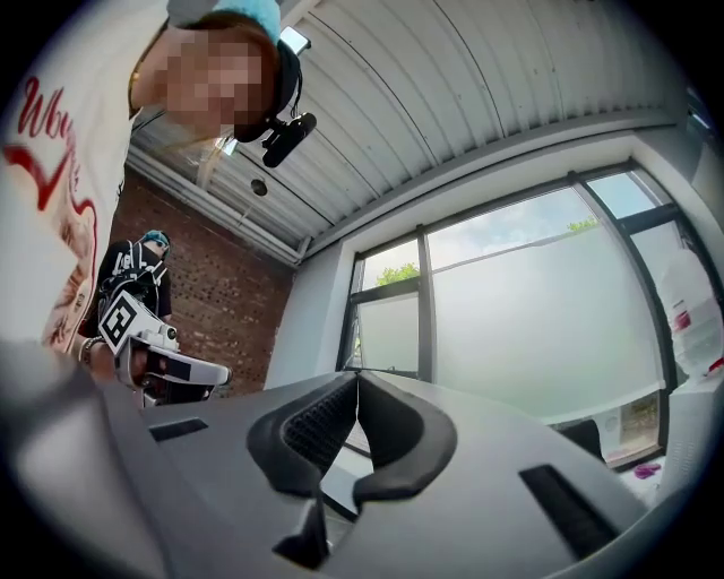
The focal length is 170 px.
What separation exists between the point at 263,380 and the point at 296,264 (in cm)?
181.7

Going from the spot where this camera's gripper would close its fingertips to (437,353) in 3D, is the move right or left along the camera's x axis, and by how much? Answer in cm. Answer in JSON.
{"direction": "right", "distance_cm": 58.8}

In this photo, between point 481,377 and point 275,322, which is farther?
point 275,322

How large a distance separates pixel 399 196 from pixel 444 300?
45.80 inches

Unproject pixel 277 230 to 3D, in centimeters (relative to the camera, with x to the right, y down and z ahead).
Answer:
(-134.2, -82.5, 248.5)

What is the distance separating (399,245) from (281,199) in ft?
5.503

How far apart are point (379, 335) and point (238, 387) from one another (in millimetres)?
1901

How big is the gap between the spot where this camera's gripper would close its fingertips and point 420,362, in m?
1.272

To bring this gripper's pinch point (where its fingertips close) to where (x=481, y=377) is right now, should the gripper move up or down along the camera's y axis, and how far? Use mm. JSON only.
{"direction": "down", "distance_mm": 589}

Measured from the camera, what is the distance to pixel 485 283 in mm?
1197

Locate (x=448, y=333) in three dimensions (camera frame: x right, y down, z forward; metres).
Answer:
(0.678, 0.401, 1.226)

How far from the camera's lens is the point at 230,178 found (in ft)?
5.509

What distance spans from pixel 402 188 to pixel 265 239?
189.8 centimetres

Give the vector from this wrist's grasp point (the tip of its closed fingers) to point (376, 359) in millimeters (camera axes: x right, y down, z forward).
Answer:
(140, 686, 1440)

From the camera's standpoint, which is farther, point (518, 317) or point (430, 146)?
point (430, 146)

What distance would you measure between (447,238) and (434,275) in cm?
45.3

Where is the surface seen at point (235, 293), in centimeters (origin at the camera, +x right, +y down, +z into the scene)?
(-168.1, 15.3, 196.2)

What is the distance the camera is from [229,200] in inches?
77.23

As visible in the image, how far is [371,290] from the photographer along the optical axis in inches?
75.17

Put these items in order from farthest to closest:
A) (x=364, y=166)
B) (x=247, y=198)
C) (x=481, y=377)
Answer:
(x=247, y=198), (x=364, y=166), (x=481, y=377)

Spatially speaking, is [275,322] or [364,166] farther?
[275,322]

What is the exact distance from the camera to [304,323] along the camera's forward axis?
75.59 inches

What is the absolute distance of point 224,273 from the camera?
1.895 m

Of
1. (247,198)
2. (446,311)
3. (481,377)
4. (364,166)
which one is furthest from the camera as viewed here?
(247,198)

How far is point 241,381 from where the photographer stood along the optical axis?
170.8 cm

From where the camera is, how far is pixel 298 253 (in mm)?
2460

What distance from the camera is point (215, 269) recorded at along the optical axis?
1804mm
